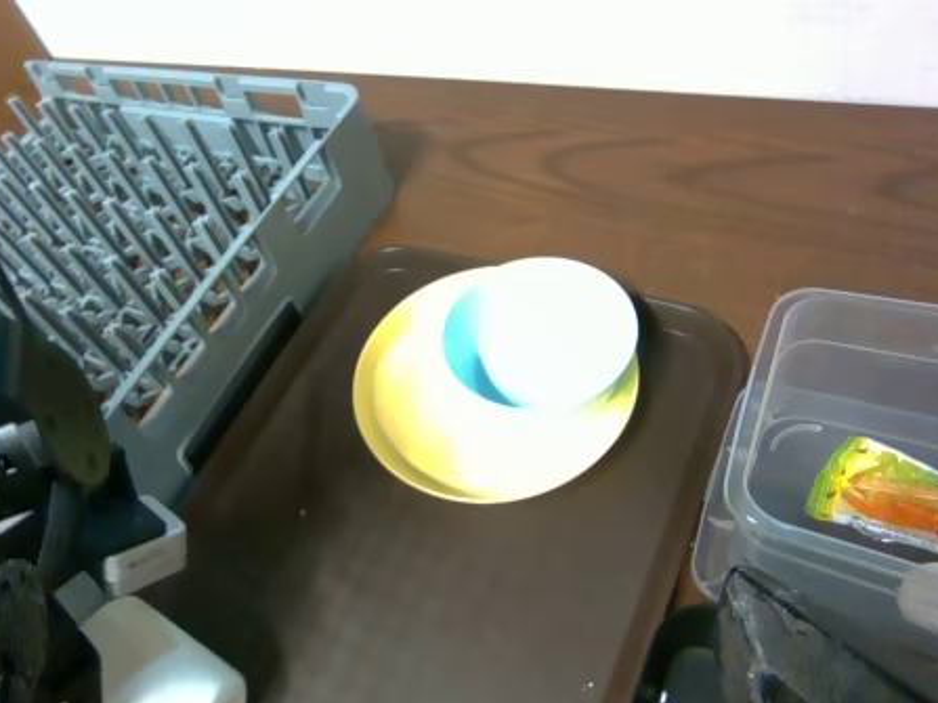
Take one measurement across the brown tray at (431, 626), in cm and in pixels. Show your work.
True size ≈ 30.5 cm
Edge pixels: (220, 446), (667, 597)
Size in the image = √((667 − 220)² + (597 − 446)²) = 472 px
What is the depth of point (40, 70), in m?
0.740
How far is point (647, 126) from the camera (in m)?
0.568
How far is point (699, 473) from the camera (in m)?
0.390
